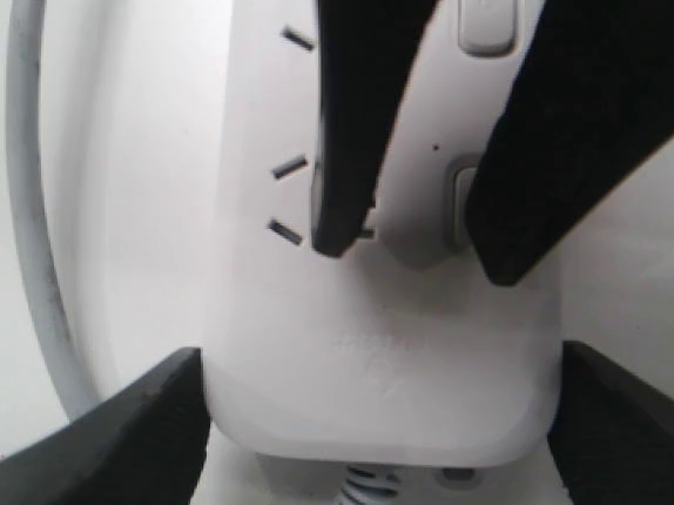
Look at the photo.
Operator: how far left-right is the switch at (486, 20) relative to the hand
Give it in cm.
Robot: 2.1 cm to the right or so.
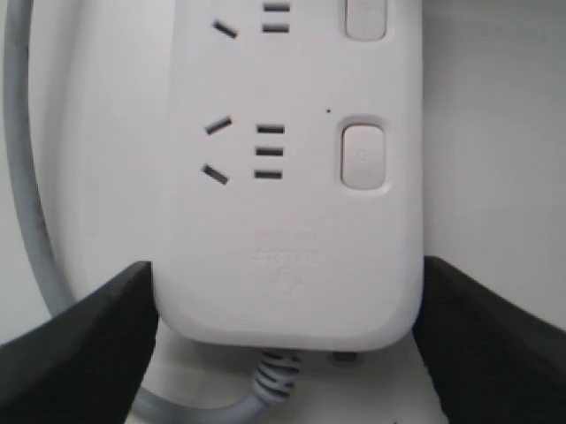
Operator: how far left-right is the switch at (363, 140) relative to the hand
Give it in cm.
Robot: 2.0 cm to the right or so.
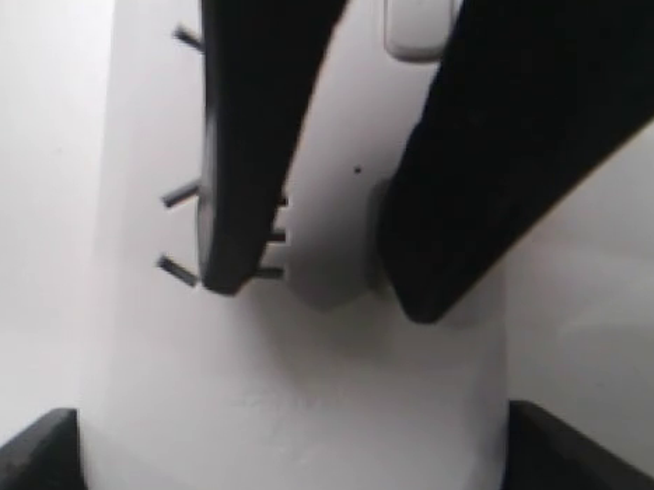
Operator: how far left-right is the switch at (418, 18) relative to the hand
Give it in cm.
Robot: 2.1 cm to the right or so.
